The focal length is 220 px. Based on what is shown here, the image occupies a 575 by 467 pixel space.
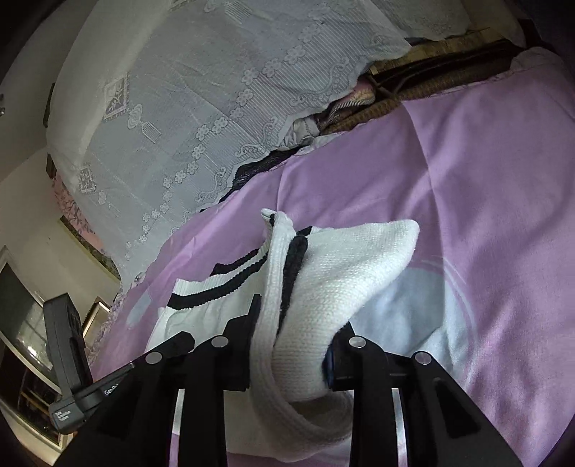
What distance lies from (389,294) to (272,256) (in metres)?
0.082

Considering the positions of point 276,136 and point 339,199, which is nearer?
point 339,199

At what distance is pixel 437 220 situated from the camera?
15.5cm

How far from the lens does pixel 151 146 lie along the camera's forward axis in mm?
570

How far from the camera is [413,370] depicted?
0.200 feet

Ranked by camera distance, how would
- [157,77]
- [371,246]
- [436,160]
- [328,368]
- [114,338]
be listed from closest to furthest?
[328,368] < [371,246] < [436,160] < [157,77] < [114,338]

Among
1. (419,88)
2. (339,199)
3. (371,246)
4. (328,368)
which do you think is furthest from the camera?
(419,88)

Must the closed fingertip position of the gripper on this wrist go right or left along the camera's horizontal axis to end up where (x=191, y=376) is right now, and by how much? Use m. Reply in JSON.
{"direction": "left", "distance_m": 0.033}

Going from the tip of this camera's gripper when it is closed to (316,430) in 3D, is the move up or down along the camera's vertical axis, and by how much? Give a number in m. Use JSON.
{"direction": "down", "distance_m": 0.037}

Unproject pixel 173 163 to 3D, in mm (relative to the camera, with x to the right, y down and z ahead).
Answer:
(-370, -259, 611)

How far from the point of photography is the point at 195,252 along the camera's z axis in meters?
0.472

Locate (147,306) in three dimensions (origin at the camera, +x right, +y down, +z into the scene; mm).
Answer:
(-352, 156, 458)

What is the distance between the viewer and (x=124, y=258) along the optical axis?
0.871 metres

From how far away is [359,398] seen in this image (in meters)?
0.052

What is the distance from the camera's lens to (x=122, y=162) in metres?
0.607

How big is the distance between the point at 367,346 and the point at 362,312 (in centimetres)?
7.0

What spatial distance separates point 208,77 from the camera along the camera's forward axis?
1.386 ft

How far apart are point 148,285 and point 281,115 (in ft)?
2.043

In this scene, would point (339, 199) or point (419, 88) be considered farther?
point (419, 88)

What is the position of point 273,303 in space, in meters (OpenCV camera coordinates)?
(-0.007, 0.028, 0.104)

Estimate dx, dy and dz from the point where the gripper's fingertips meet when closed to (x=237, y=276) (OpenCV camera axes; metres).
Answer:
(-0.066, 0.004, 0.142)

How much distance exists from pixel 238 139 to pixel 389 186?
1.533 ft

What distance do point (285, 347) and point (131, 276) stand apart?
3.650ft

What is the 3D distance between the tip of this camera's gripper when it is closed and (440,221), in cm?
13.9

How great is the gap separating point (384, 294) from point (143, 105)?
2.540 feet

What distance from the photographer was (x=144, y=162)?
0.609m

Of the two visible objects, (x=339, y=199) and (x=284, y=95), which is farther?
(x=284, y=95)
